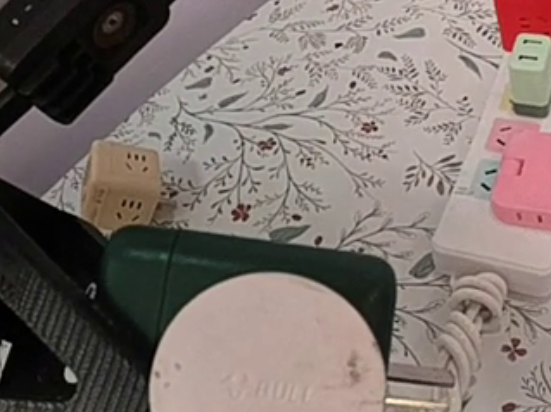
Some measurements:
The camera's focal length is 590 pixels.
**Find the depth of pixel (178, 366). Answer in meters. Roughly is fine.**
0.08 meters

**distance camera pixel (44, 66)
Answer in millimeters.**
144 millimeters

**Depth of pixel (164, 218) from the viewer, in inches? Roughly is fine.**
19 inches

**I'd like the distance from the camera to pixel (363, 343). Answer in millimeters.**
89 millimeters

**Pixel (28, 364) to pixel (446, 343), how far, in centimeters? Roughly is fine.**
22 centimeters

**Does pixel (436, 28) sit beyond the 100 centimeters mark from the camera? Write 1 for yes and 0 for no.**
0

